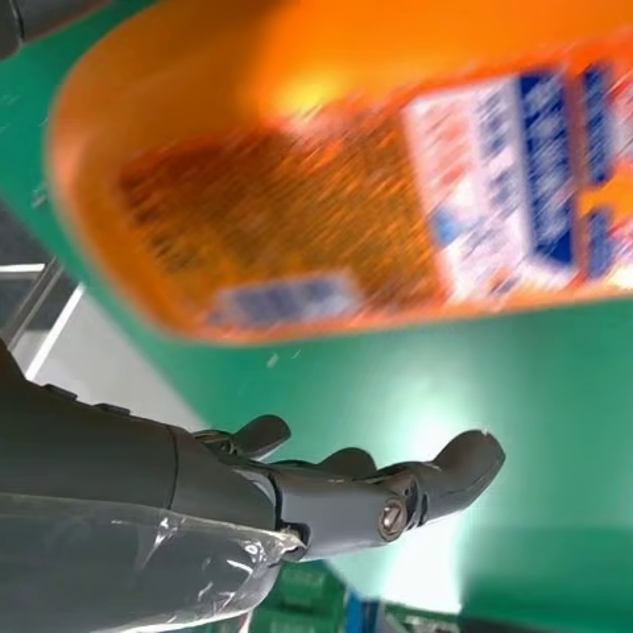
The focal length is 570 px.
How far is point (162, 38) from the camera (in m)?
0.111
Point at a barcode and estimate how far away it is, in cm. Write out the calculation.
Pixel: (301, 300)
Edges: (228, 308), (356, 294)
Span in the image = sqrt((356 - 228)^2 + (308 - 294)^2) = 129 px
True span: about 3.0 cm
Depth = focal length * true span / span in the image = 570 * 3.0 / 129 = 13.3 cm
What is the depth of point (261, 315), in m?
0.131
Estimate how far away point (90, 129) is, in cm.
11.4
